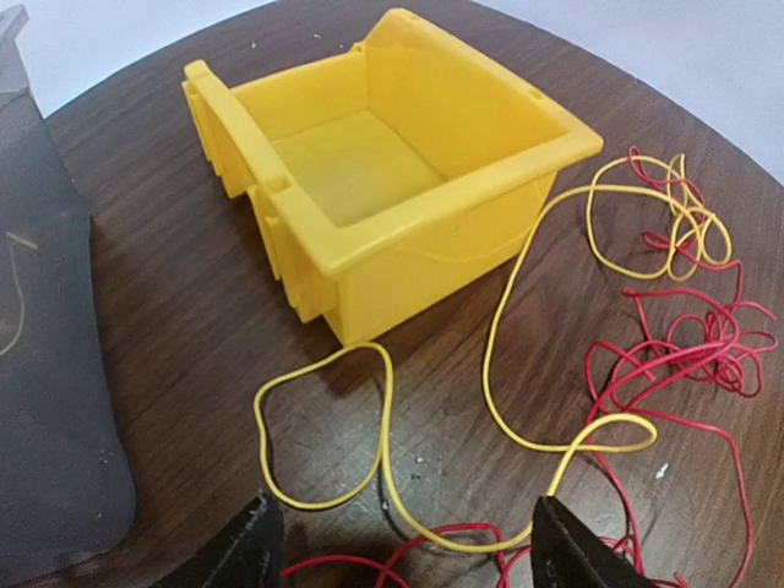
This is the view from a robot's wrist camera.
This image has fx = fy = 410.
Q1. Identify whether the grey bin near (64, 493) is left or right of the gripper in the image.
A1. Left.

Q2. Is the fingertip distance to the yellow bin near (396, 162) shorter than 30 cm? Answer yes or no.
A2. Yes.

